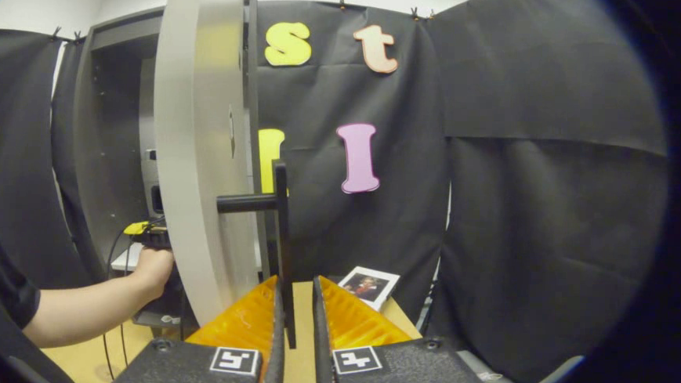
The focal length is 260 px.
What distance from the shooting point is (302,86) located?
0.840 metres

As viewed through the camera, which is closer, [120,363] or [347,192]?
[120,363]

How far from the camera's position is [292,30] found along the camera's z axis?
78.7cm

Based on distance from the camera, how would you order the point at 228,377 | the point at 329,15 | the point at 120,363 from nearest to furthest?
the point at 228,377, the point at 120,363, the point at 329,15

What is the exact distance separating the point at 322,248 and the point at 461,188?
0.614m

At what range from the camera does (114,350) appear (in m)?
0.266

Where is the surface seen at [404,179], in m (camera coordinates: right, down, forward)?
(0.245, -0.052, 0.954)

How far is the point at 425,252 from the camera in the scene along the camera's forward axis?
104.2 cm

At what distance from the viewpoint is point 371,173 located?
913 millimetres

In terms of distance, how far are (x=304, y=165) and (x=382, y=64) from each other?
0.522 metres

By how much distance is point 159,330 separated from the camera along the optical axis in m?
0.366

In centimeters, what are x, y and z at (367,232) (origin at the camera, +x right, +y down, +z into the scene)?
(10.4, 16.9, 96.0)

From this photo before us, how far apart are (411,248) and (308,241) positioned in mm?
430

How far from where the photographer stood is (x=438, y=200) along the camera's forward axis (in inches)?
39.75

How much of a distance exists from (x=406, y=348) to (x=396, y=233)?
95.6 cm

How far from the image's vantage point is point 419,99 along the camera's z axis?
0.904 metres

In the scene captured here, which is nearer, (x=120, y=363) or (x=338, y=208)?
(x=120, y=363)
